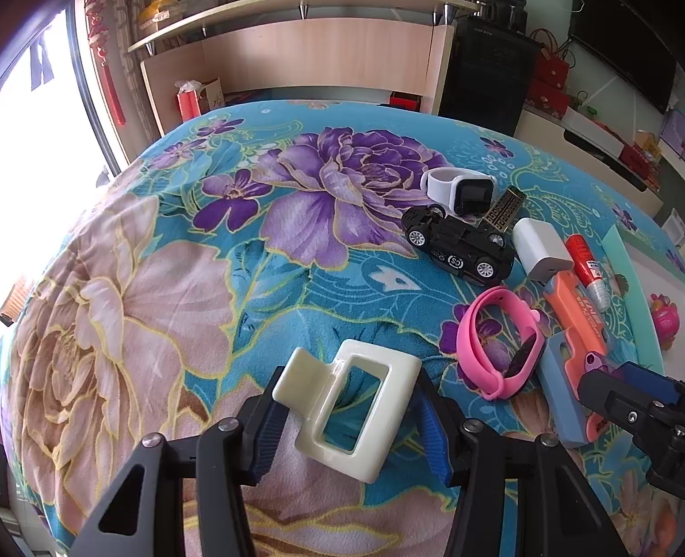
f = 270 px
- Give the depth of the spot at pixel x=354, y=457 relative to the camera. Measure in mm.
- 79 mm
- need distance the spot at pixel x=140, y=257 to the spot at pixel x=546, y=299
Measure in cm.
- 30.2 cm
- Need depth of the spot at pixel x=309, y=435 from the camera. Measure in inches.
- 3.4 in
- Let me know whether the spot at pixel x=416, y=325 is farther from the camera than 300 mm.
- No
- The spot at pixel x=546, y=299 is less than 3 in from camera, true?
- No
